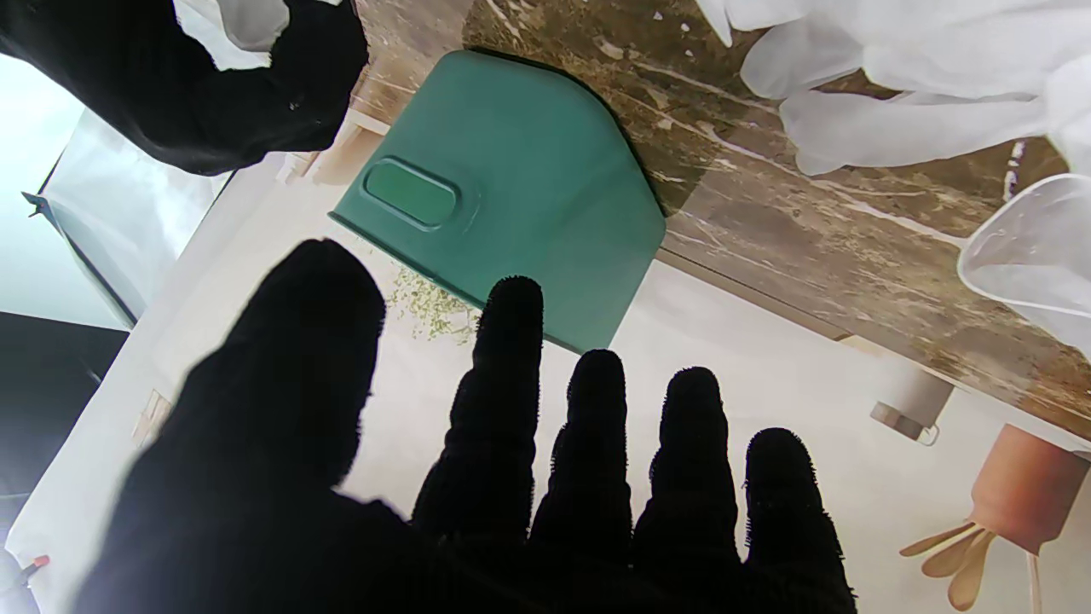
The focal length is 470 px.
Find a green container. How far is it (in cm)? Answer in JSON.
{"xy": [498, 193], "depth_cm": 26.3}
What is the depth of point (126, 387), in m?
0.946
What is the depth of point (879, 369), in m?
0.506
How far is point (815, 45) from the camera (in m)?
0.160
